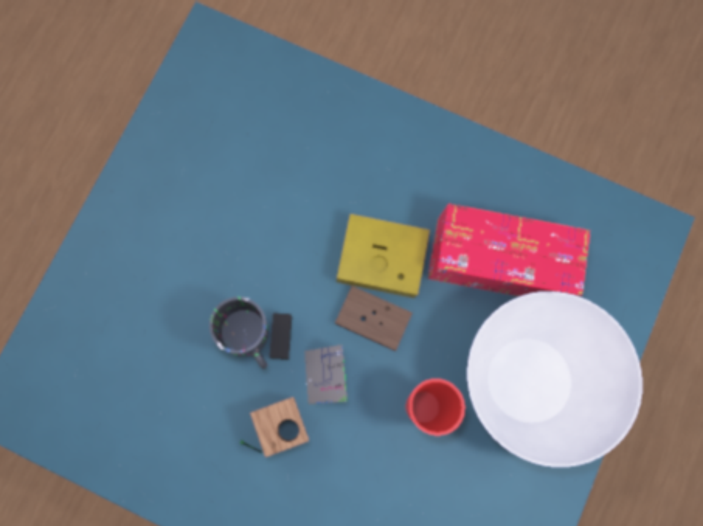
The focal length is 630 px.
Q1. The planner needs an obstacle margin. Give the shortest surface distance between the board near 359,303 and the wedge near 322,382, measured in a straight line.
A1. approximately 2.9cm

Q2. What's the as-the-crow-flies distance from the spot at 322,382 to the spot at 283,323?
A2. approximately 10.0cm

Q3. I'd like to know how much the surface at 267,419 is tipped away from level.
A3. approximately 1 deg

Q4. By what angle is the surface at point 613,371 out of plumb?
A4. approximately 27 deg

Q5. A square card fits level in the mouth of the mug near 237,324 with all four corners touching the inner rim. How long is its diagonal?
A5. approximately 6.8cm

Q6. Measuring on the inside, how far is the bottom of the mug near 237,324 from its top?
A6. approximately 8.3cm

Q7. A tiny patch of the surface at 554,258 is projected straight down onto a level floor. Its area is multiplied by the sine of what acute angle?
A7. approximately 90 deg

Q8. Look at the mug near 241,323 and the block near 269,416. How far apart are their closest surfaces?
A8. approximately 5.0cm

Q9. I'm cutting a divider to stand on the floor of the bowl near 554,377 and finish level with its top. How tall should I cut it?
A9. approximately 9.5cm

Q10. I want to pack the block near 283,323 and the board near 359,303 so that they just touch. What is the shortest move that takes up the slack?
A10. approximately 6.3cm

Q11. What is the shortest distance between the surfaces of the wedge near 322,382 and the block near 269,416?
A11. approximately 1.6cm

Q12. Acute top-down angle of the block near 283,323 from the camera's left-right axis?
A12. approximately 87 deg

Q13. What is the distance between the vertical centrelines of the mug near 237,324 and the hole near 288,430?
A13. approximately 15.4cm

